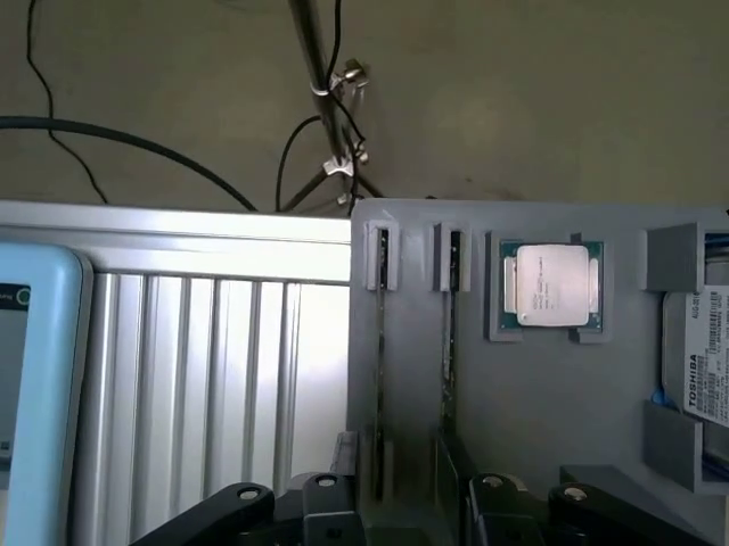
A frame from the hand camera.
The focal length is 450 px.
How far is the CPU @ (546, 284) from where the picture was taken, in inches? approximately 9.0 inches
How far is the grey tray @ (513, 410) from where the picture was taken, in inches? approximately 9.5 inches
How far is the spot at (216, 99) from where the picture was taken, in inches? approximately 43.9 inches
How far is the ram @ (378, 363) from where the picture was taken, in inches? approximately 9.4 inches
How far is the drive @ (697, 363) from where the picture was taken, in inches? approximately 8.2 inches
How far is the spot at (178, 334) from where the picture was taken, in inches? approximately 9.9 inches
